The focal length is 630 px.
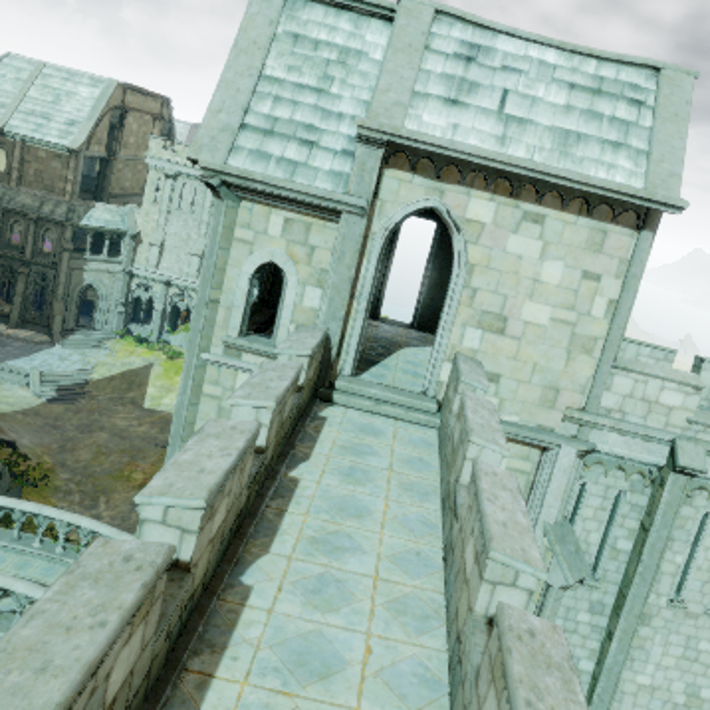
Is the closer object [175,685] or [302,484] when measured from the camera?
[175,685]

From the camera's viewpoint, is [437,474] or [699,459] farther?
[699,459]

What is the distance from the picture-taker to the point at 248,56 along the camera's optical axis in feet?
45.4

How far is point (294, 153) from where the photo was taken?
1337cm

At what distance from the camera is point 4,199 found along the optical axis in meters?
50.8

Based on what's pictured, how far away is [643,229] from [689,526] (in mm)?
7249

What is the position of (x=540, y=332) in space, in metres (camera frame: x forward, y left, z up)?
(13.75, -4.16, 0.54)

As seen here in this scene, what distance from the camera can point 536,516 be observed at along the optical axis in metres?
14.6

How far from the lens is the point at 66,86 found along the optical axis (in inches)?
2040

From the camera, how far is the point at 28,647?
14.7 ft

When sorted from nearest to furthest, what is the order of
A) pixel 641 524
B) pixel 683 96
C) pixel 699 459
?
pixel 683 96, pixel 699 459, pixel 641 524

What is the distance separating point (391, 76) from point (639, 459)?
33.1 feet

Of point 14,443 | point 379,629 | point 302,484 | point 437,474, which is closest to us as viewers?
point 379,629

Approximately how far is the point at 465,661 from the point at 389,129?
376 inches

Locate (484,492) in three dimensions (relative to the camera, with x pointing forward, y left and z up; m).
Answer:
(7.68, -1.59, -1.63)

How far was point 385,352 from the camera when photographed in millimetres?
17585

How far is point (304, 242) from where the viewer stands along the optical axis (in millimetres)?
13862

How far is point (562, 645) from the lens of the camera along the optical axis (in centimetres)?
546

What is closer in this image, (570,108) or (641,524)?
(570,108)

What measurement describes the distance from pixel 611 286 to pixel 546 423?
3.43 metres

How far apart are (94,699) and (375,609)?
3914 millimetres

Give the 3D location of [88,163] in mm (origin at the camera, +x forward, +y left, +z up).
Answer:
(68011, 27516, 20312)

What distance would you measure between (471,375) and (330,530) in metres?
4.66
